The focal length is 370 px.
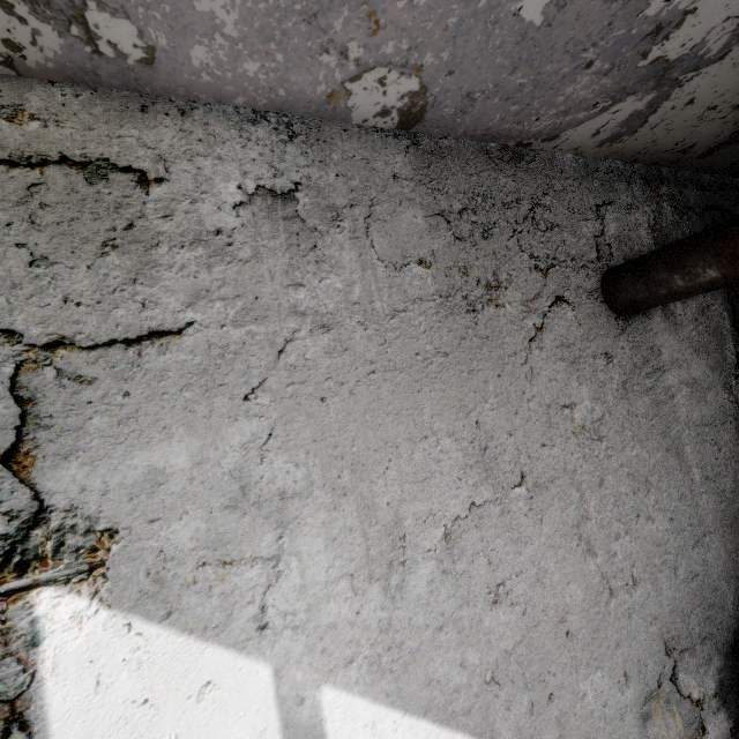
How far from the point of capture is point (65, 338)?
222 centimetres

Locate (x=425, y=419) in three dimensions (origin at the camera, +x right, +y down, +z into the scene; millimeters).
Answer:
(469, 421, 3096)

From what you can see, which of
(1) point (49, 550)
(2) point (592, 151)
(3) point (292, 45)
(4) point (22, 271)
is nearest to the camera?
(1) point (49, 550)

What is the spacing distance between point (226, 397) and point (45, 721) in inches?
74.4

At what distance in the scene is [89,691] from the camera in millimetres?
2018

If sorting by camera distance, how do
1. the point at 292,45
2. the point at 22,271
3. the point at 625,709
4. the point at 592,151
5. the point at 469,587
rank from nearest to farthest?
the point at 22,271, the point at 292,45, the point at 469,587, the point at 625,709, the point at 592,151

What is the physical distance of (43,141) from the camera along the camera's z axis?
7.67 feet

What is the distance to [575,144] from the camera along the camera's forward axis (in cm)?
427

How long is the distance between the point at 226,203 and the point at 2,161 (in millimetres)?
1268

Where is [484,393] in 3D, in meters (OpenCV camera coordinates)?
(1.05, 0.22, 3.38)

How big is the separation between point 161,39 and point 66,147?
2.97 ft

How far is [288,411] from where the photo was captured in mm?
2666

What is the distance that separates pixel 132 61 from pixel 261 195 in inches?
41.9

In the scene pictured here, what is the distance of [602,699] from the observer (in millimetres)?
3354

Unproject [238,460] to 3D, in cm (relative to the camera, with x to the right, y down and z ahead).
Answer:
(-88, 61, 249)

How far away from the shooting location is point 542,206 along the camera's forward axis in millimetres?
4090

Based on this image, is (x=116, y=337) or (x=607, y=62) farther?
(x=607, y=62)

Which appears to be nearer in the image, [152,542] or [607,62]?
[152,542]

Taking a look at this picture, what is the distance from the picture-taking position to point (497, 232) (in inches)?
148

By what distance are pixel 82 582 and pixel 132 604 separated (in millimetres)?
297

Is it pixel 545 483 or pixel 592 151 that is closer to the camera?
pixel 545 483

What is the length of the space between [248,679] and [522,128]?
17.1ft

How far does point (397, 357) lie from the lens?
309 centimetres
